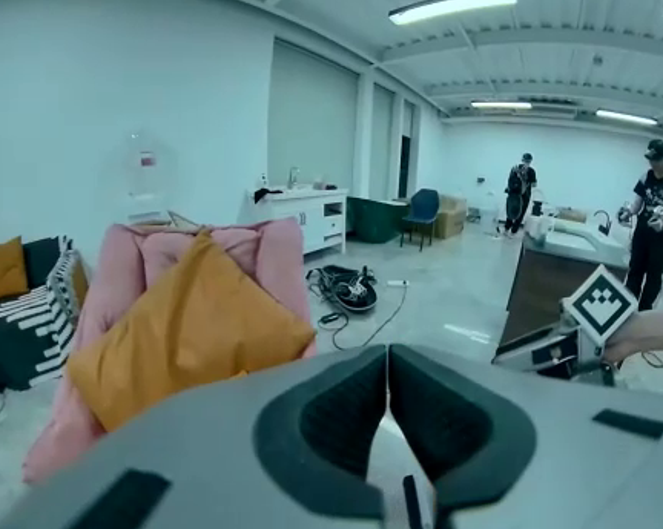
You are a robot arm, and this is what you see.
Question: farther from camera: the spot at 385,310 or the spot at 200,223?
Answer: the spot at 200,223

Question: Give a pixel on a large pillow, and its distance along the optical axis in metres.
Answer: 184,319, 0.47 meters

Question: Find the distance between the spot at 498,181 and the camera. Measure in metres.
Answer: 3.78 meters

